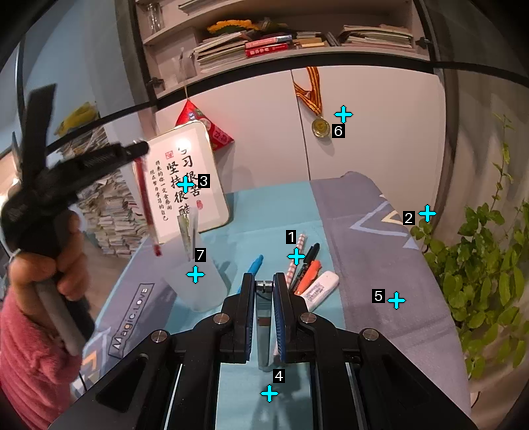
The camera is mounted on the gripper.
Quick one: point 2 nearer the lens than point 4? No.
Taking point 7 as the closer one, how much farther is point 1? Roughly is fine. 0.08 m.
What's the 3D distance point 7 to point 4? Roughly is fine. 0.16 m.
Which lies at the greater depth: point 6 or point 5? Point 6.
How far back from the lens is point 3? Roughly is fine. 0.41 m.
